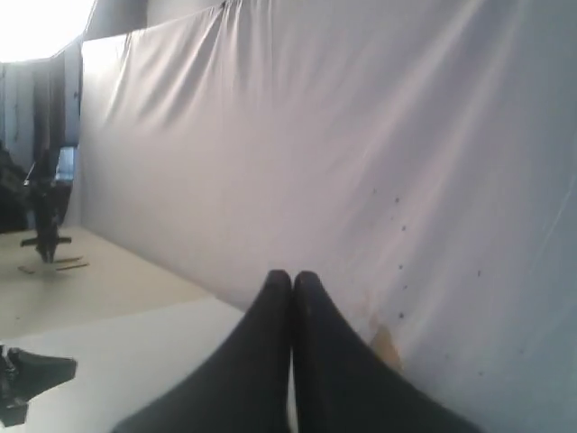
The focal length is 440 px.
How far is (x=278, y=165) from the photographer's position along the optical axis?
46.87 inches

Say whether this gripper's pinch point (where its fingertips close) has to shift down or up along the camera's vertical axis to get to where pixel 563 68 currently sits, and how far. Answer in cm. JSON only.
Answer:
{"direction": "up", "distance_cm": 23.6}

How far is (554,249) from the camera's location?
743 mm

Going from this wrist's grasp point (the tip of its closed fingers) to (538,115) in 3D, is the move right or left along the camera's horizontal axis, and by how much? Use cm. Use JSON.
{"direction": "right", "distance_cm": 41.7}

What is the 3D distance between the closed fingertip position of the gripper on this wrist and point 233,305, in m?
1.270

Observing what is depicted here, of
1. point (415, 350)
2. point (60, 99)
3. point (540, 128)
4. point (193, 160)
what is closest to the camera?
point (540, 128)

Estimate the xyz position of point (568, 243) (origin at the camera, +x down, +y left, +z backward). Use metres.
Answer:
(0.078, -0.456, -0.728)

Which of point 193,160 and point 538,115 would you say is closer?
point 538,115

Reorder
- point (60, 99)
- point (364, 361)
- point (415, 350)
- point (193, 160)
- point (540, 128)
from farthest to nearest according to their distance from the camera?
point (60, 99), point (193, 160), point (415, 350), point (540, 128), point (364, 361)

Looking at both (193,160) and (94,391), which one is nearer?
(94,391)

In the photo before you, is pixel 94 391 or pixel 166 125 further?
pixel 166 125

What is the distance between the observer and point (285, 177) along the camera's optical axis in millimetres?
1173

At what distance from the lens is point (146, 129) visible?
167.3cm

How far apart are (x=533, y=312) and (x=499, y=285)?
6.8 cm

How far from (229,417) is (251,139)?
4.021 feet

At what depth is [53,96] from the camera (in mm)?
2187

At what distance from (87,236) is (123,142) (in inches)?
21.33

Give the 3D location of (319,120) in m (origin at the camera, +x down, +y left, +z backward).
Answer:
(-0.183, -0.080, -1.087)

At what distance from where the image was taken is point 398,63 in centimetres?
93.3

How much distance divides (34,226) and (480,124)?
1657mm

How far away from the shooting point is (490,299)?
82.3 cm

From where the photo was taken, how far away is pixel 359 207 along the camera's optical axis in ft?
3.337

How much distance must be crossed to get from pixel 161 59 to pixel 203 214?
58.4 centimetres

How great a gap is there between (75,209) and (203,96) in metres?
1.126

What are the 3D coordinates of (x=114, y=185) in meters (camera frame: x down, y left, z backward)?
(-0.041, 0.728, -1.879)

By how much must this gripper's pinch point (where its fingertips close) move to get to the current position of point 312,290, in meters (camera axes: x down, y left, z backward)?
(-0.011, -0.004, 0.016)

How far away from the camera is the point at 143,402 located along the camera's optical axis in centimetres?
80.0
